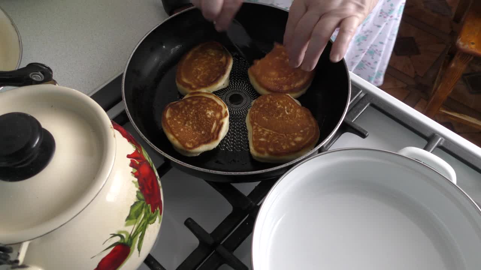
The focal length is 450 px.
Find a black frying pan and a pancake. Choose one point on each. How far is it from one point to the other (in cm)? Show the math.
Black frying pan: pixel (237, 95), depth ≈ 58.3 cm
Pancake: pixel (280, 128), depth ≈ 53.3 cm
Offset in the image plane ≈ 6.7 cm
Depth offset = 58.3 - 53.3 = 5.0 cm
Distance = √(offset in the image plane² + depth offset²) = √(6.7² + 5.0²) = 8.4 cm
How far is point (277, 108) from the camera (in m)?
0.541
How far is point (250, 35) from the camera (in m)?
0.613
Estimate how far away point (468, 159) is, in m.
0.475
